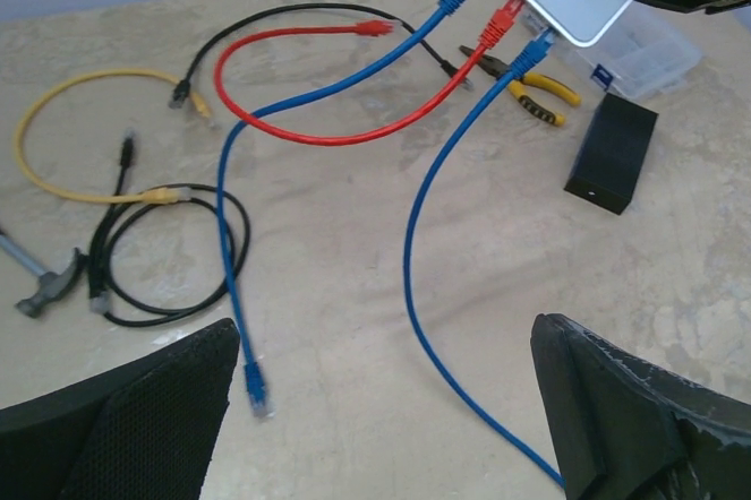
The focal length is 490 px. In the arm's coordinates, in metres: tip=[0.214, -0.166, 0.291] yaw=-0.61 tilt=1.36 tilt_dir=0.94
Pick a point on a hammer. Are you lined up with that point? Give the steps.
Hammer: at (57, 283)
Spot straight below the gripper: (376, 443)
Gap right in the picture ≈ -0.275 m
Gap up in the picture ≈ 0.118 m
Picture right, in the arm's axes = (cos(yaw), sin(yaw)) = (cos(-0.61), sin(-0.61)) = (0.820, -0.573)
Picture up, in the arm's axes = (-sin(yaw), cos(yaw)) = (0.573, 0.820)
Move = gap right × picture right + gap up × picture up = -0.275 × (0.820, -0.573) + 0.118 × (0.573, 0.820) = (-0.158, 0.254) m
Target = tip + move = (0.214, -0.166) + (-0.158, 0.254) = (0.056, 0.088) m
Length of the move = √((-0.158)² + 0.254²) = 0.299 m
Lined up (within 0.02 m)? 0.299 ≥ 0.02, so no
